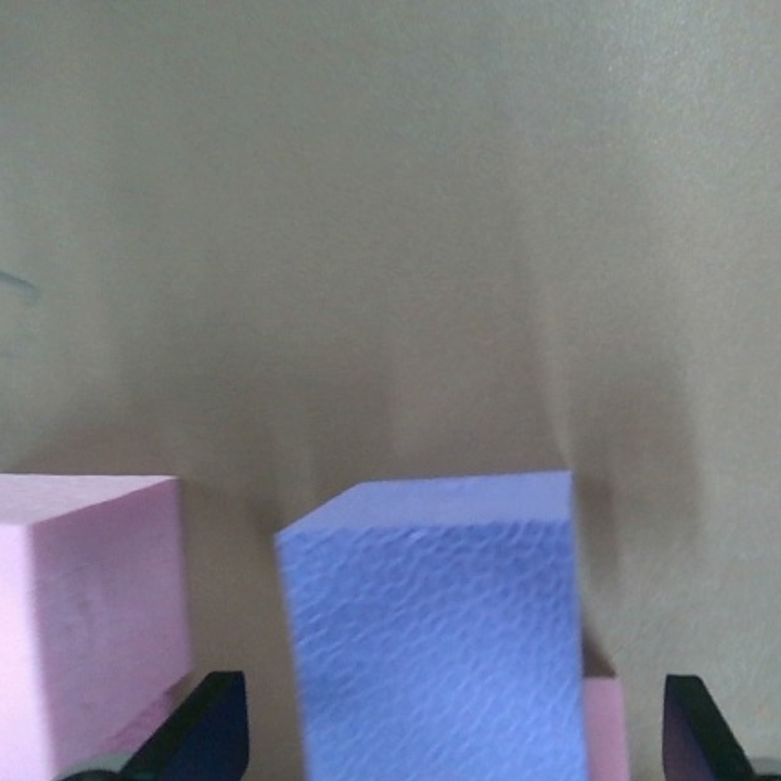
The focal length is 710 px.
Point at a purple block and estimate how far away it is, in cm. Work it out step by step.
Position in the image: (430, 589)
Endpoints: (294, 651), (579, 634)
Size in pixels = √((579 − 294)² + (651 − 634)²) = 286 px
Physical size ≈ 5.8 cm
Distance from the camera = focal length × physical size / size in pixels = 710 × 5.8 / 286 = 14.4 cm
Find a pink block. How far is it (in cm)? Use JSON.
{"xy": [48, 622], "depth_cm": 15.9}
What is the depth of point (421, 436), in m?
0.20
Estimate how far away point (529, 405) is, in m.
0.20
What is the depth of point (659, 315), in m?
0.19
